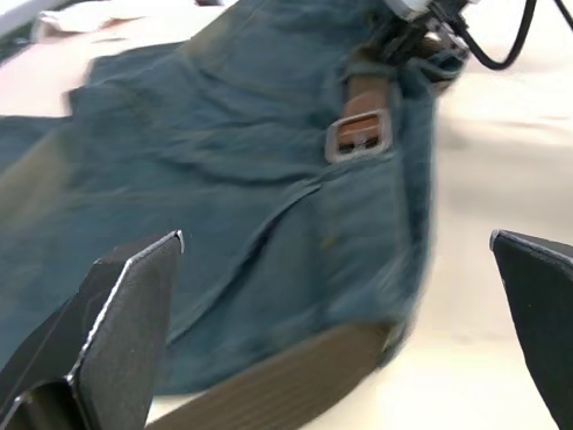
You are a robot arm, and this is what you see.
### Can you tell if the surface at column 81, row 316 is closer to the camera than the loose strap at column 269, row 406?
yes

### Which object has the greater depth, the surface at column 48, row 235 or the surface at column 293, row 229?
Probably the surface at column 48, row 235.

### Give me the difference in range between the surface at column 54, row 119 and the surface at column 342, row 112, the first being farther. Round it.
9 cm more distance.

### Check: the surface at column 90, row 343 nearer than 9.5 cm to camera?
yes

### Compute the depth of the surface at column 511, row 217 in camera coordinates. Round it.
Looks like 28 cm.

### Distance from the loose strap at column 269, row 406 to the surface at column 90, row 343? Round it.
Around 16 cm, point to point.

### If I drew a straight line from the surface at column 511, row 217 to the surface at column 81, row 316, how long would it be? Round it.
Best guess: 27 cm.

